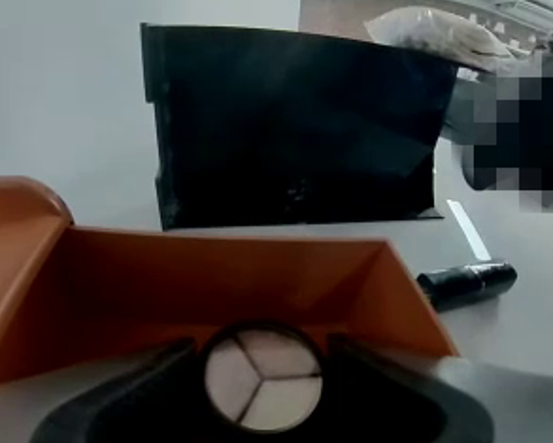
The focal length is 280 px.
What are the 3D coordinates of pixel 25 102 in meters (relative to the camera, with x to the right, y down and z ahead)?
(-0.200, -0.093, 0.168)

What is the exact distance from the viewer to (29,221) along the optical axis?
0.253ft

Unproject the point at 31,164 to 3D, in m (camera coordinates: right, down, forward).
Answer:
(-0.205, -0.045, 0.188)

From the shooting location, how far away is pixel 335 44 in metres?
0.14

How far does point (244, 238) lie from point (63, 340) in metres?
0.09

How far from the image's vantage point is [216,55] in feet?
0.44

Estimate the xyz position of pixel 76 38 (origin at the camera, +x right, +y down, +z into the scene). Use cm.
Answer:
(-18.2, -16.7, 19.5)

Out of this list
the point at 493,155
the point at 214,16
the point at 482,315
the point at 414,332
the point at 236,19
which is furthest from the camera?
the point at 236,19

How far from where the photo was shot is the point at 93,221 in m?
0.18

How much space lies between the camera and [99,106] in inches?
9.83

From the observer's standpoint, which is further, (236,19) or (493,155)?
(236,19)

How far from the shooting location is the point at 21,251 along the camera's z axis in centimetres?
6.8

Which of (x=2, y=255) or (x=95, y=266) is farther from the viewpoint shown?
(x=95, y=266)

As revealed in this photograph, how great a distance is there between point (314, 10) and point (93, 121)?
4.77 m

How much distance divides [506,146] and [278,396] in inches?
5.92

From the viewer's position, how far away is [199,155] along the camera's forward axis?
0.585ft

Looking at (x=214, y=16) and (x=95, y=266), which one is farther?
(x=214, y=16)

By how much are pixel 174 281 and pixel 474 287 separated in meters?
0.16

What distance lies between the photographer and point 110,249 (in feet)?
0.31

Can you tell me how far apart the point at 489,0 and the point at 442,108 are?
5.36 m

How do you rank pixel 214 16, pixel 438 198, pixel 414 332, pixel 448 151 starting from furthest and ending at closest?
pixel 214 16 > pixel 448 151 > pixel 438 198 > pixel 414 332

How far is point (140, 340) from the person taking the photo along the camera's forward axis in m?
0.11

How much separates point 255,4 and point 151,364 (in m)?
0.83
